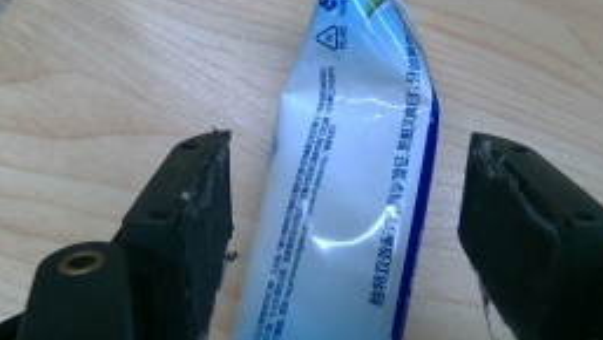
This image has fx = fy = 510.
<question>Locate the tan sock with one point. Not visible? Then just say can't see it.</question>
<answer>can't see it</answer>
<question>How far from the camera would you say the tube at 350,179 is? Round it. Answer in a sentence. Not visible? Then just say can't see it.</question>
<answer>The tube at 350,179 appears at a camera distance of 0.13 m.</answer>
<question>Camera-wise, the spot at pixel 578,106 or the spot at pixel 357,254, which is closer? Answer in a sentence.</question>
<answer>Of the spot at pixel 578,106 and the spot at pixel 357,254, nearest the camera position is the spot at pixel 357,254.</answer>
